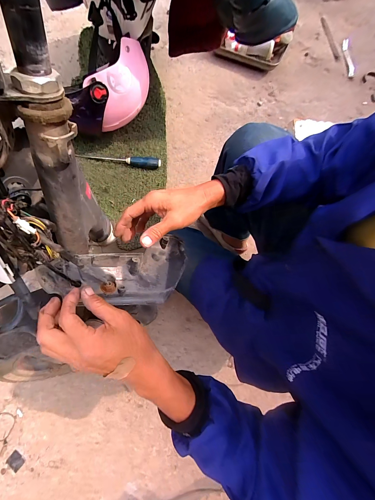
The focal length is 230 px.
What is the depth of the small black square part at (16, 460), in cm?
72.3
